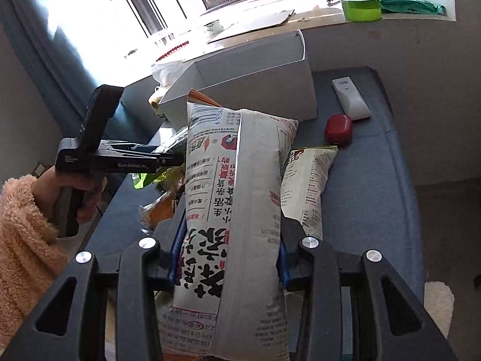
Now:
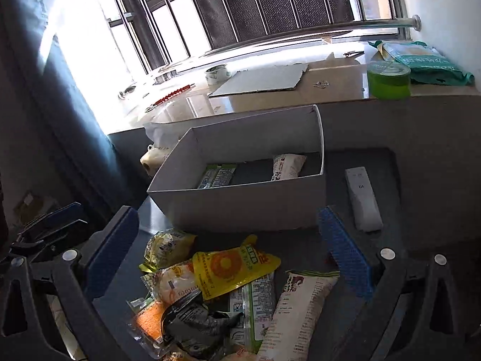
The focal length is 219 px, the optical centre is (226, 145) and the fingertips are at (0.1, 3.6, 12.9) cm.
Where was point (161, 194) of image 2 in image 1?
[173, 102]
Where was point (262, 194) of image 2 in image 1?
[258, 84]
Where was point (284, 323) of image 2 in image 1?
[292, 183]
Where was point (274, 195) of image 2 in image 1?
[268, 83]
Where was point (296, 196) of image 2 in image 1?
[287, 85]
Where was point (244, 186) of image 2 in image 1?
[241, 78]
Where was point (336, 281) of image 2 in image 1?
[336, 154]
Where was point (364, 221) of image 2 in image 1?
[352, 110]
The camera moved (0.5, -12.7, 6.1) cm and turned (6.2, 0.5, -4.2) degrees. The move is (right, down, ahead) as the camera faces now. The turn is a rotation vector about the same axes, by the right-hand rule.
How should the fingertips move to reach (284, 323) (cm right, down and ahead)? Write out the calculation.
Same point in image 1: (292, 183)
Lens distortion: too large to triangulate
Depth ≈ 18.1 cm
Right of the camera ≈ 6.5 cm
Down from the camera ≈ 20.1 cm
Offset = (right, down, depth) - fingertips = (6.5, 20.1, 18.1) - (0.1, 3.6, 12.9) = (6.4, 16.5, 5.2) cm
Between the fingers? no
